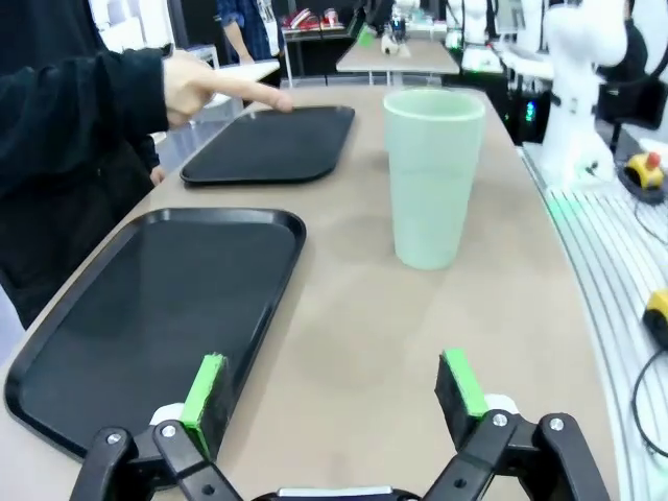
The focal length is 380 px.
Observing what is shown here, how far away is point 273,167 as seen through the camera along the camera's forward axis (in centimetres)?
58.1

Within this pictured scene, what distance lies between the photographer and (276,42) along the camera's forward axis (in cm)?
213.3

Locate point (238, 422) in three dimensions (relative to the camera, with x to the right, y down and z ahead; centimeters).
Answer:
(-7.1, 12.3, 25.9)

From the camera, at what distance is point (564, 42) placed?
1.976ft

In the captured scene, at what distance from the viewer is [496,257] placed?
0.382 metres

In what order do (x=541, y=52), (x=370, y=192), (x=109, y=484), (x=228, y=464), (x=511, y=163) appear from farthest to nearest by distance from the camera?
1. (x=541, y=52)
2. (x=511, y=163)
3. (x=370, y=192)
4. (x=228, y=464)
5. (x=109, y=484)

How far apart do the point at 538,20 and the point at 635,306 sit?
305.8 cm

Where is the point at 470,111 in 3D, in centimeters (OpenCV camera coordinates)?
(12.3, -13.2, 30.7)

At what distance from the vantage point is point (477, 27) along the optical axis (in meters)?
1.550

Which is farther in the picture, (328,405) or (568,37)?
(568,37)

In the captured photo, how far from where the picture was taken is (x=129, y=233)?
0.468 m

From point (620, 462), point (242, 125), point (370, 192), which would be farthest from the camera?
point (242, 125)

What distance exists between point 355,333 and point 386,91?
0.773 m

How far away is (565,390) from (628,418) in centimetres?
21.6

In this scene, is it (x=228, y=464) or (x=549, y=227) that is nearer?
(x=228, y=464)

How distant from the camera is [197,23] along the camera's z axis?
4.379m

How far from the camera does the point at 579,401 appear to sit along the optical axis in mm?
240

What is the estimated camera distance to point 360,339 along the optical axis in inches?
12.37

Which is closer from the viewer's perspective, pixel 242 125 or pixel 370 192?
pixel 370 192

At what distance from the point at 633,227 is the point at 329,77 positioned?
174.60 inches

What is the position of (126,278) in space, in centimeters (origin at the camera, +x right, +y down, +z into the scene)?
(-24.3, 2.4, 40.0)

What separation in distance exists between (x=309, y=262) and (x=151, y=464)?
0.320 m

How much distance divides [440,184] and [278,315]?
18.6 centimetres
